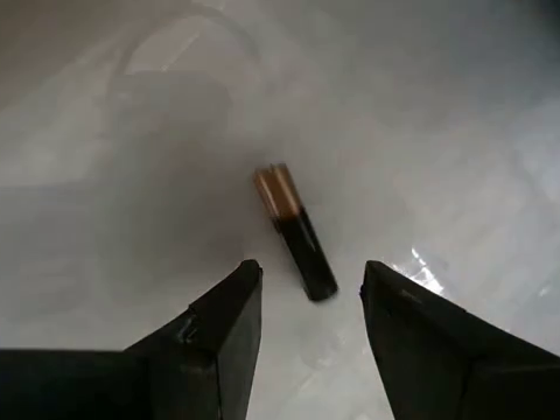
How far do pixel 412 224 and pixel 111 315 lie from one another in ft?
0.351

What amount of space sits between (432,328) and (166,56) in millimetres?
93

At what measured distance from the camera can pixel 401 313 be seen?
0.076 meters

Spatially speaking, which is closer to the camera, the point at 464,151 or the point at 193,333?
the point at 193,333

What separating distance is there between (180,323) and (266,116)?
2.73 inches

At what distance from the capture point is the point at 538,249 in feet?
0.527

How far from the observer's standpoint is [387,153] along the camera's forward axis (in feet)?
0.426

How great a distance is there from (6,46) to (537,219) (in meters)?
0.190

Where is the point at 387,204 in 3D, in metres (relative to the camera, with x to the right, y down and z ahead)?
(0.038, -0.002, 0.134)

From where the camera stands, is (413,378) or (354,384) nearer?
(413,378)

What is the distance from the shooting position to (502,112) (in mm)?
139

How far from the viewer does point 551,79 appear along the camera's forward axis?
0.142m

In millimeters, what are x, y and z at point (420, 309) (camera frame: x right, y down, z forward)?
(27, 19, 73)

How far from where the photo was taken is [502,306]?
0.163 meters

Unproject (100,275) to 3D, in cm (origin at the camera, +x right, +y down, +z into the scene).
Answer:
(-5.4, 2.0, 11.1)

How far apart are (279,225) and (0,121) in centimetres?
8.1

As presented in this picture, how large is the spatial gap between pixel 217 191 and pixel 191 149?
0.015 metres

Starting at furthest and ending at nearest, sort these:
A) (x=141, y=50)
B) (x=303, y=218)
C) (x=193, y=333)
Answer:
1. (x=303, y=218)
2. (x=141, y=50)
3. (x=193, y=333)

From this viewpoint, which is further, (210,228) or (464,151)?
(464,151)

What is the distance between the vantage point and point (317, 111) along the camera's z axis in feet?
0.391

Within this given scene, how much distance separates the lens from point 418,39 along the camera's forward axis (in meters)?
0.123

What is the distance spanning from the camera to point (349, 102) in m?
0.121

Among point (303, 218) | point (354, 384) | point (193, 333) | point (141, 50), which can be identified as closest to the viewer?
point (193, 333)
